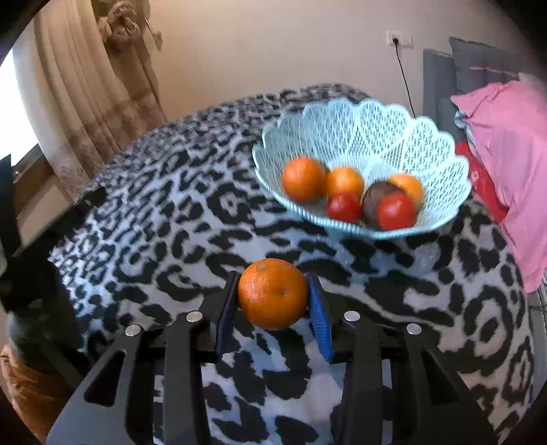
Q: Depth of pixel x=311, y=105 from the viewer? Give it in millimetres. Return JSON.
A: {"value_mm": 240}
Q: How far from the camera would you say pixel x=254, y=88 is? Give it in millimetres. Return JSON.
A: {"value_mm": 1037}
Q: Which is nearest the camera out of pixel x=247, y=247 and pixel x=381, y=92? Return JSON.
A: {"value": "pixel x=247, y=247"}
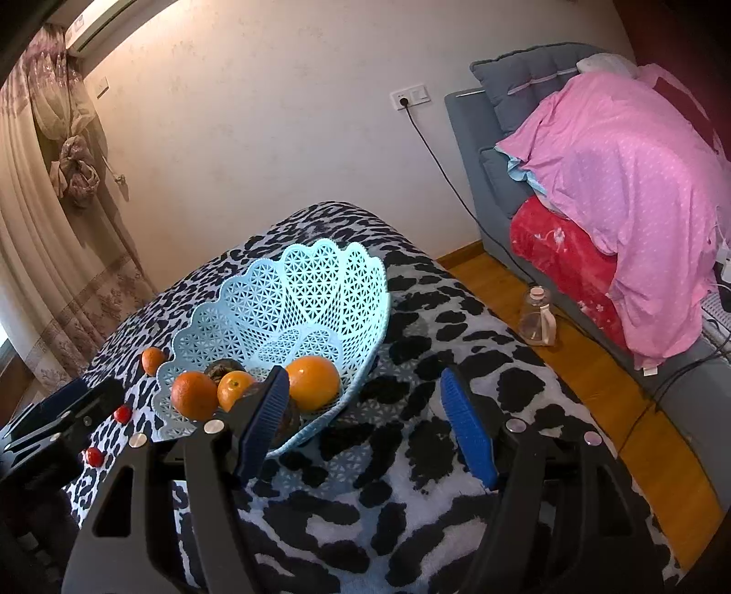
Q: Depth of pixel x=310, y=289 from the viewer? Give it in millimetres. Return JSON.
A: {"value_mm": 273}
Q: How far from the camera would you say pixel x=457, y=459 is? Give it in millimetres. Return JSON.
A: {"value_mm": 124}
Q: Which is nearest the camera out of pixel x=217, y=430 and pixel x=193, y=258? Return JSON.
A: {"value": "pixel x=217, y=430"}
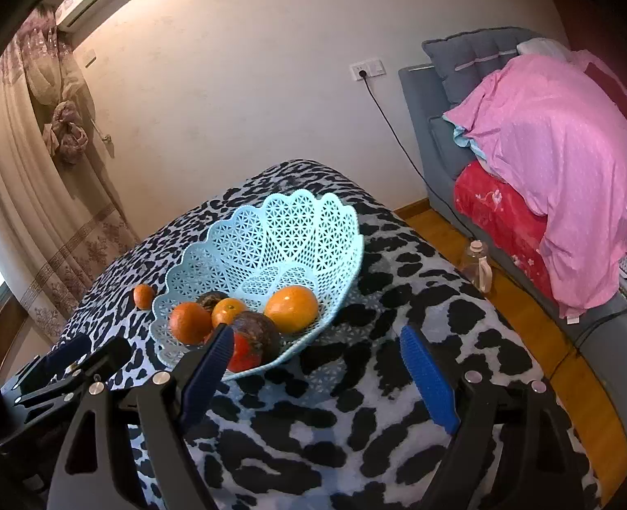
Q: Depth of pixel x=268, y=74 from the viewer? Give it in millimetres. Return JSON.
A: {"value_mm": 963}
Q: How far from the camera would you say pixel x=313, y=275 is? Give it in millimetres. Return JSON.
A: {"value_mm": 252}
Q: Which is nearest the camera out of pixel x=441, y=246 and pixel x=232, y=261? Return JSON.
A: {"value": "pixel x=232, y=261"}
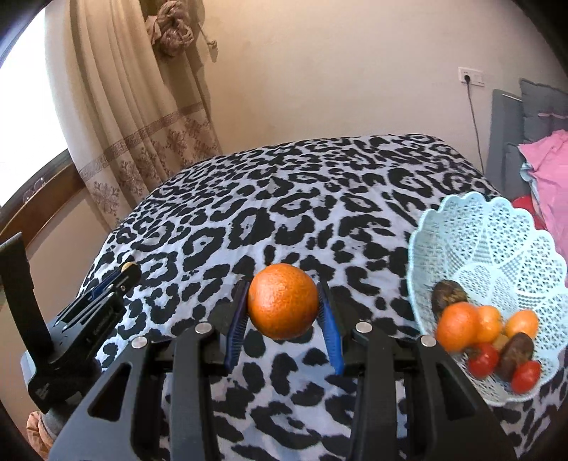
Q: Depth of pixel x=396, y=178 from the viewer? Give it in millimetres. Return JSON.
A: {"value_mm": 311}
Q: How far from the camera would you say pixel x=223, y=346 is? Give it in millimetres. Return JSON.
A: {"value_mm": 67}
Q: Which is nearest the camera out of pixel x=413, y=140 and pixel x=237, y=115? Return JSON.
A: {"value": "pixel x=413, y=140"}
